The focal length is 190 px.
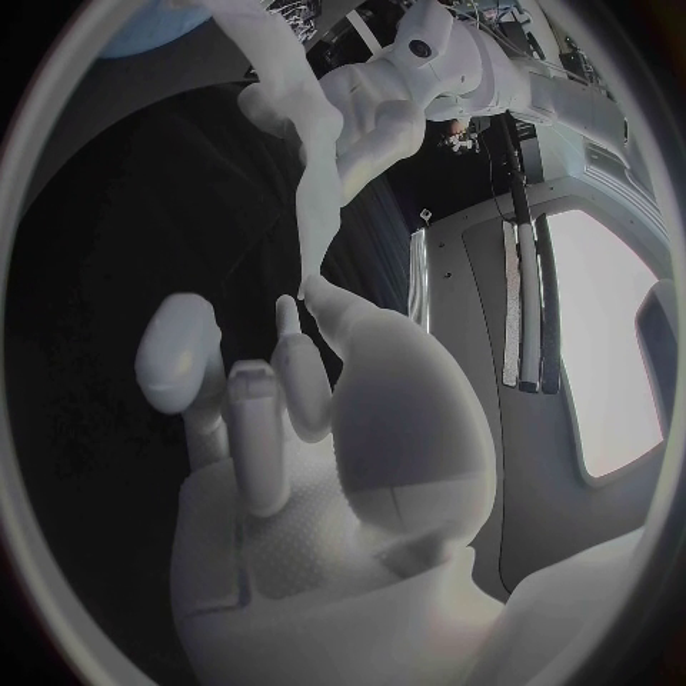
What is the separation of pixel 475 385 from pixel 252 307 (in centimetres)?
150.2

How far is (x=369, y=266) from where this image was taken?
4.127 ft

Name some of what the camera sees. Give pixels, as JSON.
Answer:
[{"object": "mask", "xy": [319, 209]}]

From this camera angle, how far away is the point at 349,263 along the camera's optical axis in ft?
3.48

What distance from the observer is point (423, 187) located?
2262 mm

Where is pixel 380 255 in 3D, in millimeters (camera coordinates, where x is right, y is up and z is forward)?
(353, 568, 1468)

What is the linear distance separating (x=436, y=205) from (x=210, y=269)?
3.01 m

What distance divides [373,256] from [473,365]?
3.417ft

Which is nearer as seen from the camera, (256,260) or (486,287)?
(256,260)

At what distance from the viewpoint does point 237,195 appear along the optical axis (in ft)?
1.96

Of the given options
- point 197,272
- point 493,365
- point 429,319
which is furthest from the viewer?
point 429,319

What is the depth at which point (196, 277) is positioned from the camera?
481 millimetres

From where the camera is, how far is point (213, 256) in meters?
0.53

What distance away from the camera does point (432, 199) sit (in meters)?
2.33

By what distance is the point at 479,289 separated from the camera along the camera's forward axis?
1.55 metres

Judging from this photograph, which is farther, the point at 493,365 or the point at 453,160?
the point at 453,160

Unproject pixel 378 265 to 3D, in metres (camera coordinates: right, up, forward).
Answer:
(0.309, 0.472, 1.391)

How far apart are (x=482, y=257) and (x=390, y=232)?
1.06m
